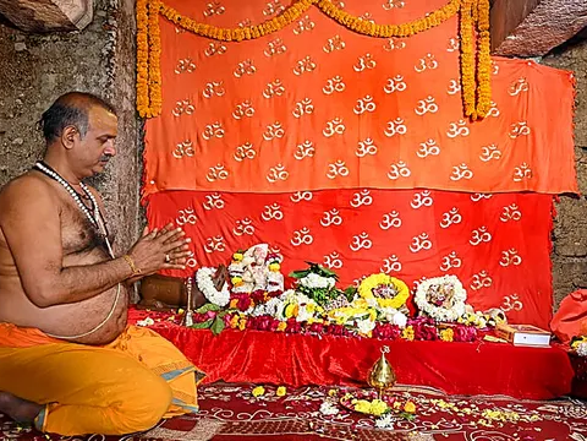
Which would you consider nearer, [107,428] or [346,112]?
[107,428]

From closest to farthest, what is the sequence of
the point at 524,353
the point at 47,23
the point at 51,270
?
the point at 51,270 < the point at 524,353 < the point at 47,23

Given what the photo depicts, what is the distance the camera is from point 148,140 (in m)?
5.30

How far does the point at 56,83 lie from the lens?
4.88 metres

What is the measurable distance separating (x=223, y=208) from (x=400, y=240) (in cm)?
155

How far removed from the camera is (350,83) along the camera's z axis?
200 inches

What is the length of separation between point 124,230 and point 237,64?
172 centimetres

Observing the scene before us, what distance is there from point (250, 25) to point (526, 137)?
2.49 meters

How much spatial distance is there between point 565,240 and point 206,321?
10.0 ft

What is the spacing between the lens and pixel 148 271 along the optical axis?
118 inches

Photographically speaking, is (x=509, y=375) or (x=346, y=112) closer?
(x=509, y=375)

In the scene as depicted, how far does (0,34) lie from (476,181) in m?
4.08

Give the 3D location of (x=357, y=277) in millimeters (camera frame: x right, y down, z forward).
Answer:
(543, 481, 5135)

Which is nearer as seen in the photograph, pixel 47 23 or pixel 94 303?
pixel 94 303

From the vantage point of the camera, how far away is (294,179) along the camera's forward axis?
512 cm

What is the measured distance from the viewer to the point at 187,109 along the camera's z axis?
527cm

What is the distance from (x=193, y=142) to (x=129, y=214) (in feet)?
2.75

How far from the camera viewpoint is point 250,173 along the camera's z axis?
5186 millimetres

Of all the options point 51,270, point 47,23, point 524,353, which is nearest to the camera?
point 51,270

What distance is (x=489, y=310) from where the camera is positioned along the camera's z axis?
194 inches

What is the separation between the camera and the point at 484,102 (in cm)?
488

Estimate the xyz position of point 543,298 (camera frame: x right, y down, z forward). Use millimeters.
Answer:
(2043, 635, 4983)

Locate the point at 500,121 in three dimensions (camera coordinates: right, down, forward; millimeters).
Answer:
(1697, -806, 4989)
